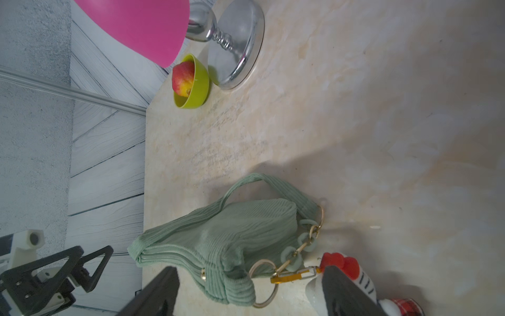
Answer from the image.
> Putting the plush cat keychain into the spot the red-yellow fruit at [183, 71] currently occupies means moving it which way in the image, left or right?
left
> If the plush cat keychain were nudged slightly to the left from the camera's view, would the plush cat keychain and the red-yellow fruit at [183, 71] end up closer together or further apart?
closer together
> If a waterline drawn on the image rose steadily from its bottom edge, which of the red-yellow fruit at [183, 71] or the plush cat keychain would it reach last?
the red-yellow fruit
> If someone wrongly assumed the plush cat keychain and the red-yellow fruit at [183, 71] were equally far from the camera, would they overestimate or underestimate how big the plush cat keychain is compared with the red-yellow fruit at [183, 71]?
overestimate
